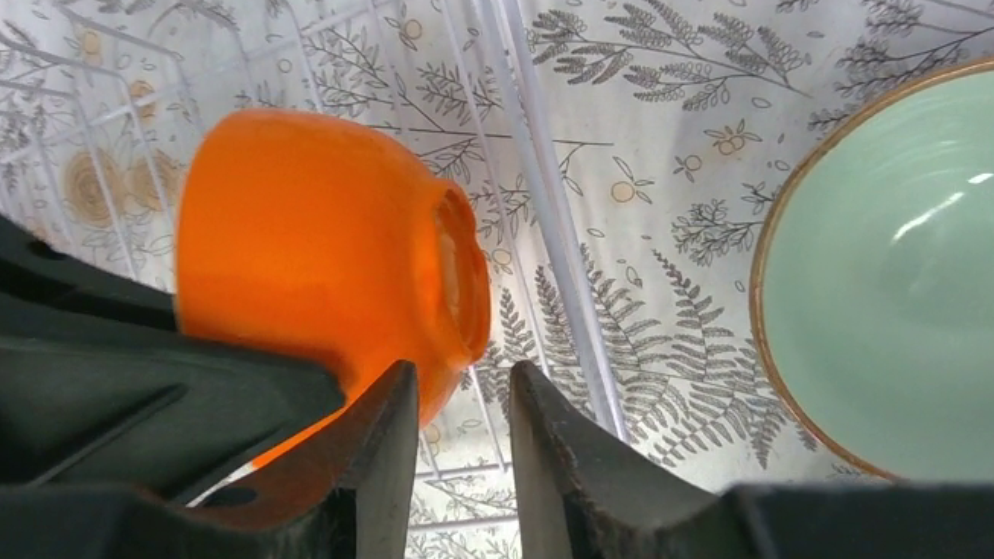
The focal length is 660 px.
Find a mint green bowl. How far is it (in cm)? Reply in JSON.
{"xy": [927, 273], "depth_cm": 21.5}
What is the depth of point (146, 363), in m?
0.146
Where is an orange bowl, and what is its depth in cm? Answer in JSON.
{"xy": [332, 265], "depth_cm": 15.4}
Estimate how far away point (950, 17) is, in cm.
21.2
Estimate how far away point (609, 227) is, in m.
0.260
